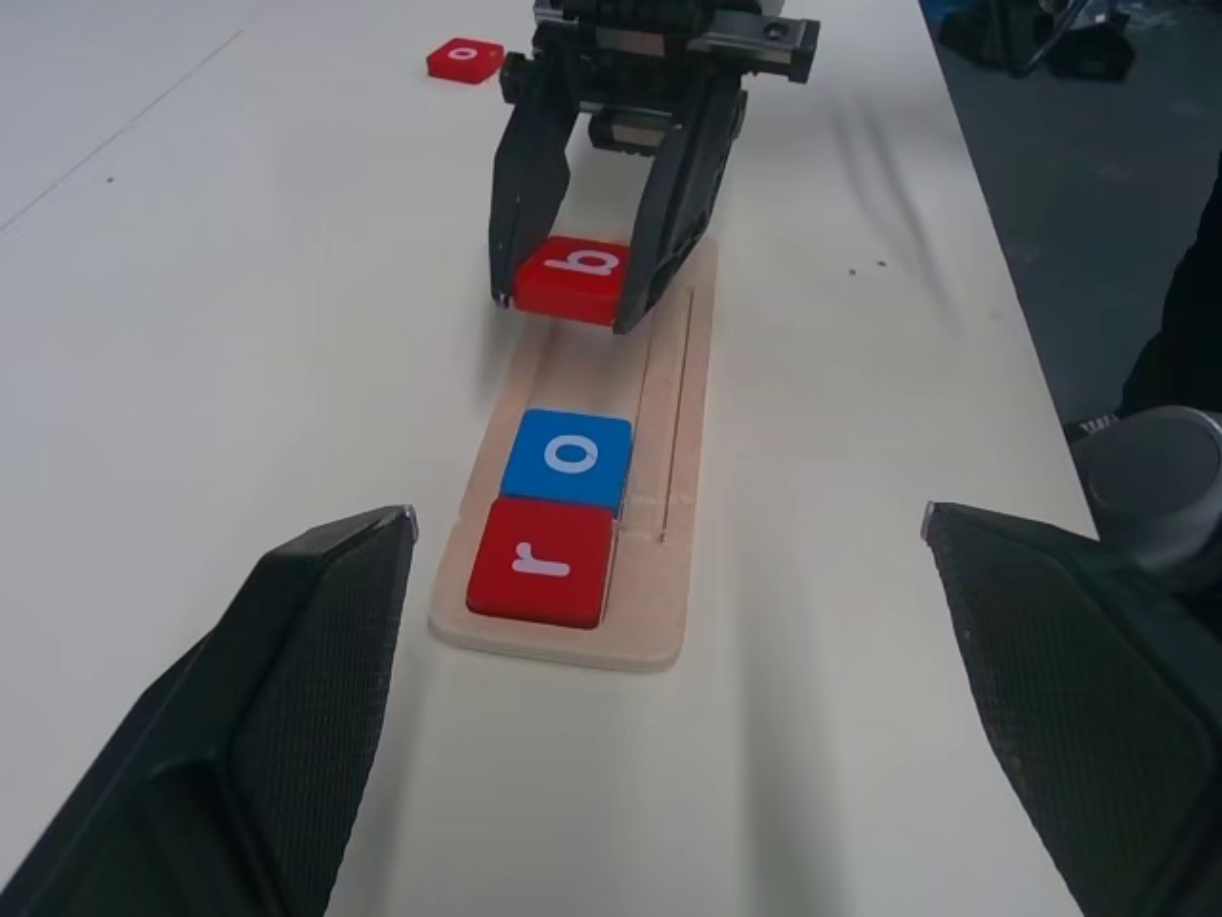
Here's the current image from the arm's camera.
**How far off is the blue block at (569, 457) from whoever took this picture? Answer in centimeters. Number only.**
19.8

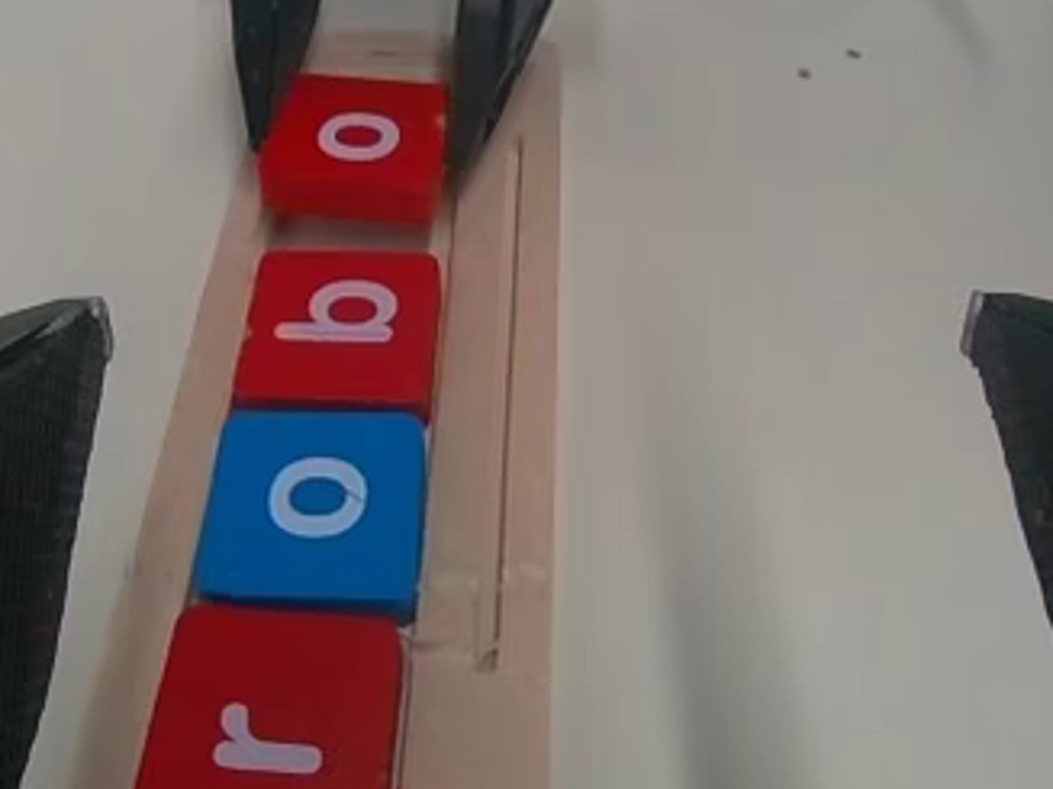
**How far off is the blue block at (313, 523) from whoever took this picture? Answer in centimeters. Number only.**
18.0

